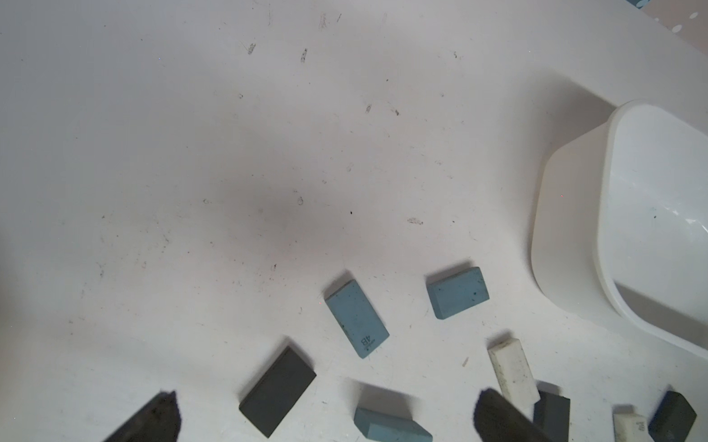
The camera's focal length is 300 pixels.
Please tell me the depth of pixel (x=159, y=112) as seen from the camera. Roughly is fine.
That's 19 centimetres.
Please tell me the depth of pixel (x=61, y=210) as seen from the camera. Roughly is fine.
That's 17 centimetres.
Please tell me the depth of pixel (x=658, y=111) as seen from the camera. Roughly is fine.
That's 26 centimetres.
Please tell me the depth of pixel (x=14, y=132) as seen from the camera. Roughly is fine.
That's 16 centimetres.
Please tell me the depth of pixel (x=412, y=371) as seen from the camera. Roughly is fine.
That's 22 centimetres.
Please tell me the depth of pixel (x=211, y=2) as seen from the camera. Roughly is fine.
That's 22 centimetres.
